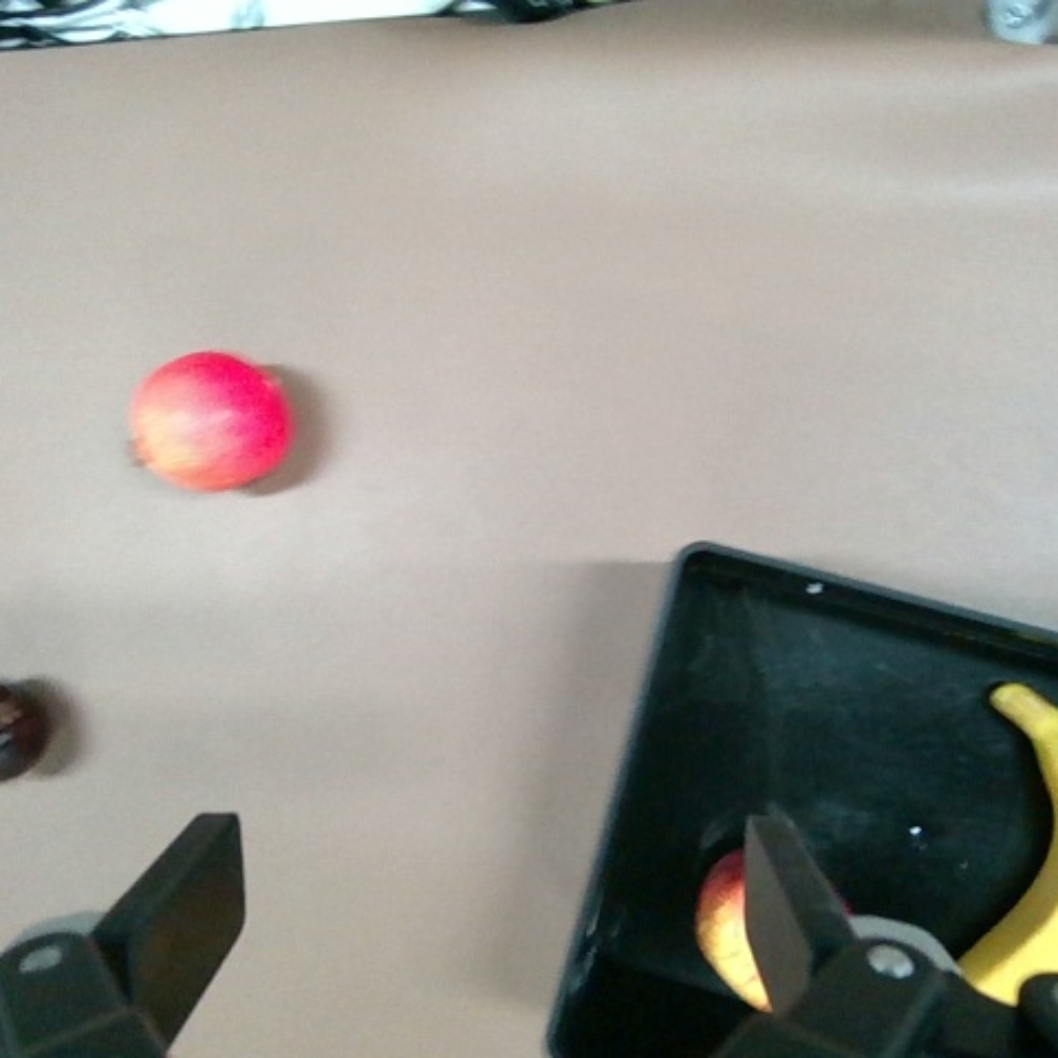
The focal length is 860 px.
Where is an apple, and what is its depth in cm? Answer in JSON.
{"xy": [210, 417], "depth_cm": 43.2}
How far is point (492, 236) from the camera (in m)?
0.48
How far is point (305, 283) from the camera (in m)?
0.50
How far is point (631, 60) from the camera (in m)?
0.47
